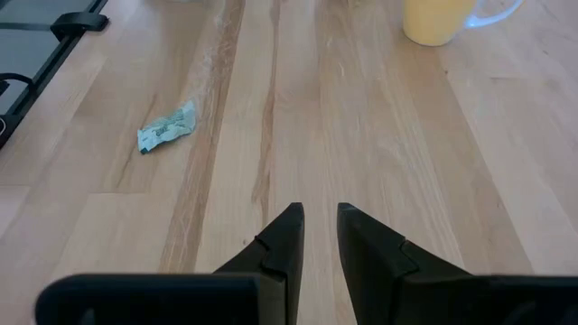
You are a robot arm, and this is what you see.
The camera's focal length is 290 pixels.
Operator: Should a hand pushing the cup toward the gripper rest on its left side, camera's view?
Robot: no
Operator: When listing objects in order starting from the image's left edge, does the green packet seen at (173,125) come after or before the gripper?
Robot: before
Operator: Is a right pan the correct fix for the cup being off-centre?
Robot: yes
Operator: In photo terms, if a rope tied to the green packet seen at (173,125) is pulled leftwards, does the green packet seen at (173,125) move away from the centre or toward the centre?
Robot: away from the centre
